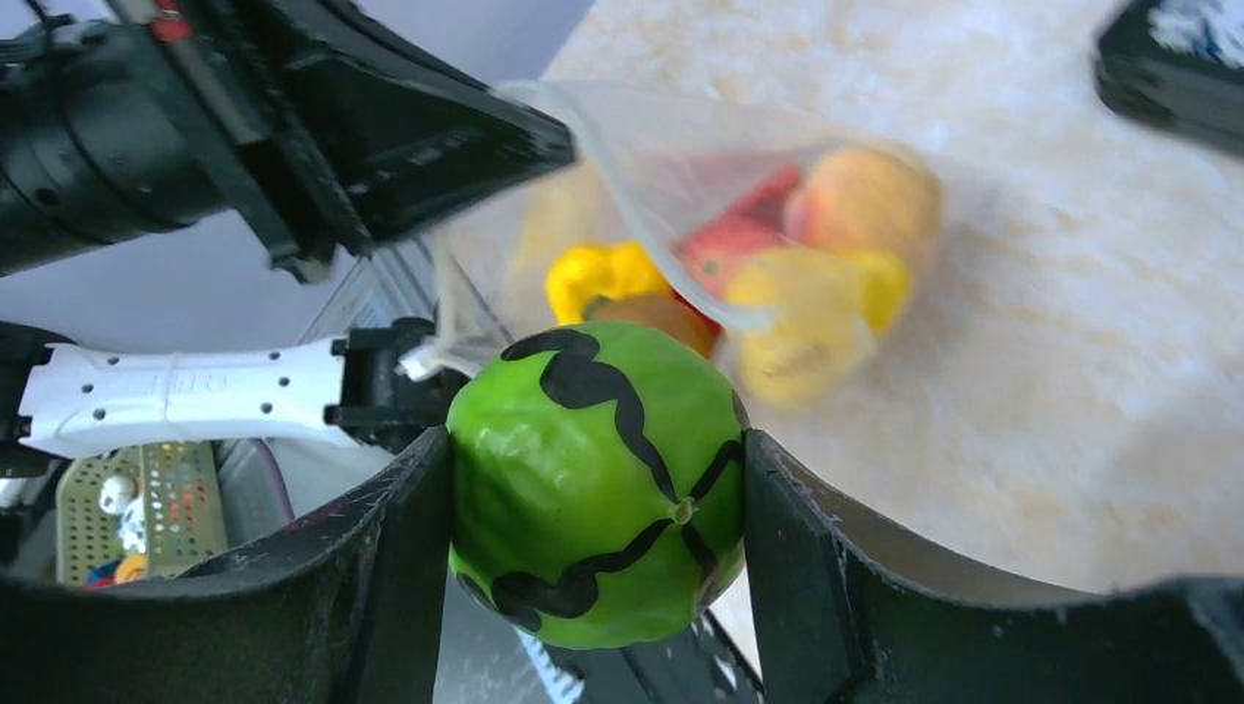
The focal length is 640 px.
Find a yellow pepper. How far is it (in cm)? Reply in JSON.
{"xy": [610, 272], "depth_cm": 32.3}
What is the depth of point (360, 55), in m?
0.186
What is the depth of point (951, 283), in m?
0.366
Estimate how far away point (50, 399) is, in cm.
39.1
